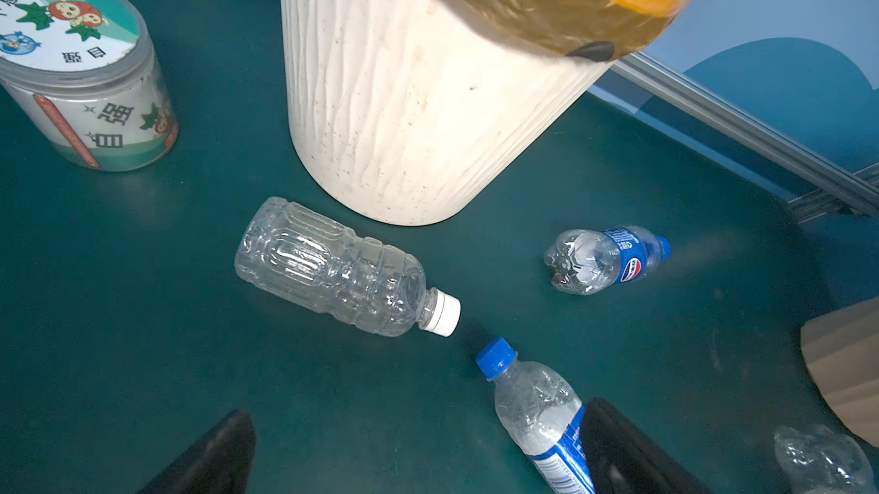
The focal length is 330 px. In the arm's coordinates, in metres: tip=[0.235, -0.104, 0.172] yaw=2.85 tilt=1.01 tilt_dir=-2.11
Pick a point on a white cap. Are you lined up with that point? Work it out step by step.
White cap: pixel (446, 314)
Where the gripper would land if it went straight down: (328, 413)
Offset right in the image ~ 0.072 m
Offset up in the image ~ 0.060 m
Image right, in the arm's axes = (cos(yaw), sin(yaw)) = (cos(2.85), sin(2.85)) = (-0.958, 0.287)
Image up, in the arm's axes = (-sin(yaw), cos(yaw)) = (-0.287, -0.958)
Move = offset right * image right + offset up * image up = 0.072 * (-0.958, 0.287) + 0.060 * (-0.287, -0.958) = (-0.086, -0.037) m
New position = tip + move = (0.235, -0.104) + (-0.086, -0.037) = (0.149, -0.141) m
Length of the move = sqrt((-0.086)**2 + (-0.037)**2) = 0.094 m
Lined up (within 0.02 m)? 0.094 >= 0.02, so no
